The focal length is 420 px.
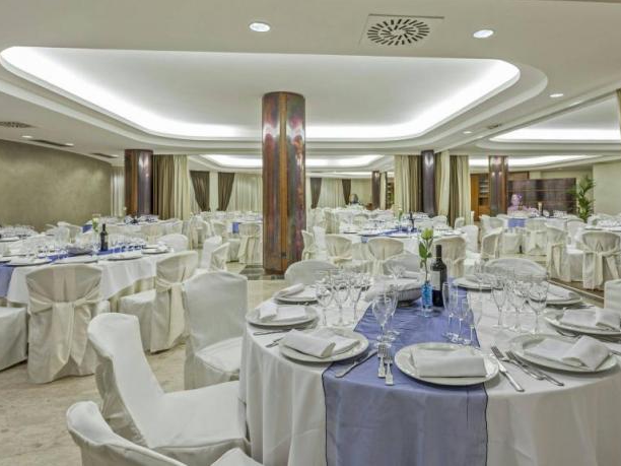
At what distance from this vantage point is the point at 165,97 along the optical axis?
805cm

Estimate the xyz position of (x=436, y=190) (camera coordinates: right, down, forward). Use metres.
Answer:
(4.04, -1.36, 13.08)

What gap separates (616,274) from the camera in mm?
5488

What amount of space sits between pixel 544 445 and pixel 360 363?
0.57m

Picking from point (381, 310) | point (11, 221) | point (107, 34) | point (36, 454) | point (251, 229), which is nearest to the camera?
point (381, 310)

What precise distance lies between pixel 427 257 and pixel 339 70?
4764mm

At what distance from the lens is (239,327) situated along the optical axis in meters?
2.69

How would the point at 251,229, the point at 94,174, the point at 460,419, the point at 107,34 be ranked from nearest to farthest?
the point at 460,419 → the point at 107,34 → the point at 251,229 → the point at 94,174

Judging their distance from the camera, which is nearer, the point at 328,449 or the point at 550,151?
the point at 328,449

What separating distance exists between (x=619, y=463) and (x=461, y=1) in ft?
10.6

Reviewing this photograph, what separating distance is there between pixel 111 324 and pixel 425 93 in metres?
7.20

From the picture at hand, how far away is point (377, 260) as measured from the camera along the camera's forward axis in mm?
5449

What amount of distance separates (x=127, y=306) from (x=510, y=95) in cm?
601

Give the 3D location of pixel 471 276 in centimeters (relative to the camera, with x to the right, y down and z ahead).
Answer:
(102, 28, 259)

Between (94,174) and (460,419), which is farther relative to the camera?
(94,174)

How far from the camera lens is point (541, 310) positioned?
1690 mm

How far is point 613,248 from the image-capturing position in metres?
5.52

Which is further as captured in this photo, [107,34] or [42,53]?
[42,53]

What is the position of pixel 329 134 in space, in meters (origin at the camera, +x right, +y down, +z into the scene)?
(0.53, -2.65, 11.32)

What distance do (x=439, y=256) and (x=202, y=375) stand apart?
146 cm

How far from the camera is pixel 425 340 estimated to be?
5.31ft

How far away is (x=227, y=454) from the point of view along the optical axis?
1.46 m

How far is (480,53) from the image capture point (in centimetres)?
435
